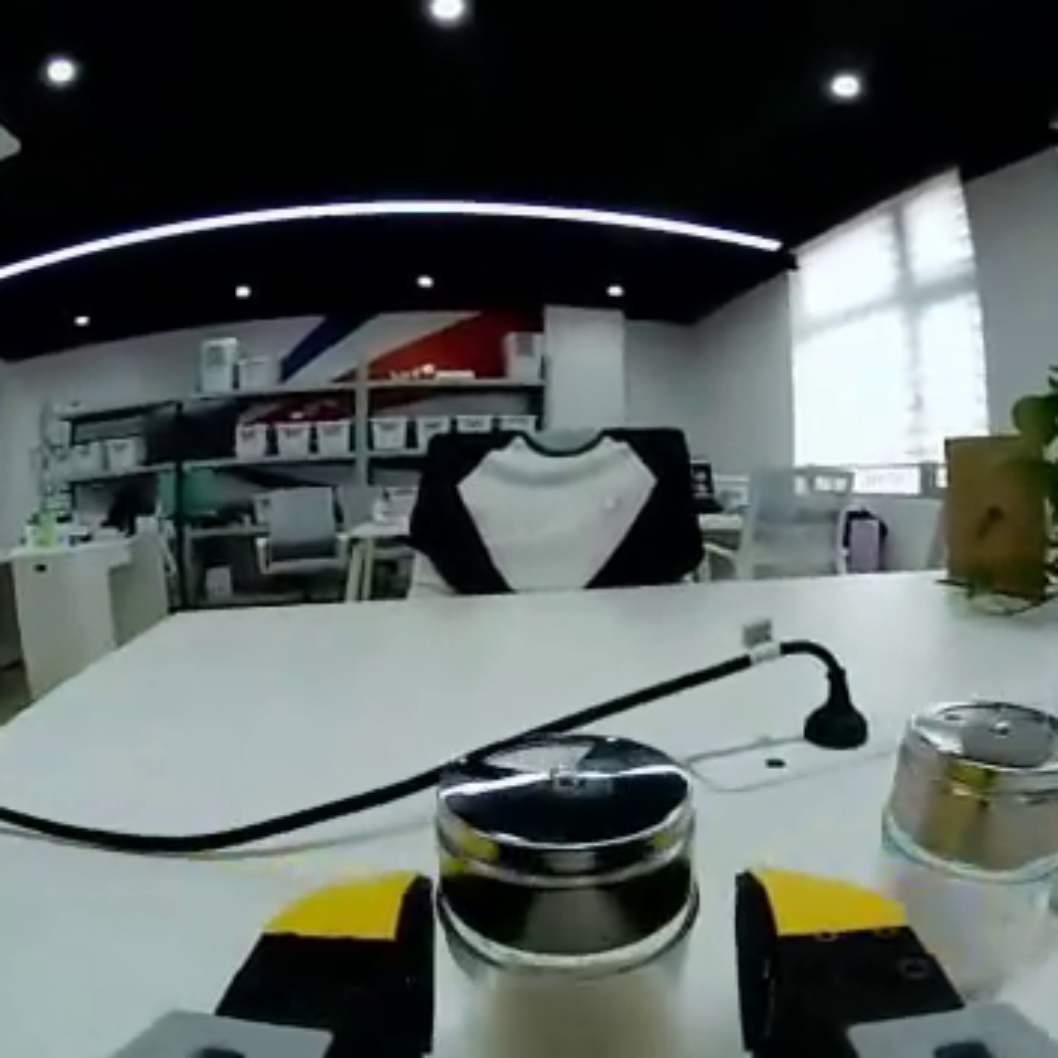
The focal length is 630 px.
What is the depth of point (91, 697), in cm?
37.0
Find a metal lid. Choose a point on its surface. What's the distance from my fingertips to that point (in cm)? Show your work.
Where the fingertips would meet: at (579, 844), depth: about 12.4 cm
Metal lid: at (554, 808), depth: about 9.6 cm
Ahead = object depth - fingertip depth = 9.6 - 12.4 = -2.8 cm
Right of the fingertips: about -0.3 cm
Down from the fingertips: about -1.8 cm
Straight-line distance = sqrt(ahead^2 + right^2 + down^2) = sqrt((-2.8)^2 + (-0.3)^2 + (-1.8)^2) = 3.3 cm
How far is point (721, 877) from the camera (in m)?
0.213
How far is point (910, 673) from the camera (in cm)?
46.2
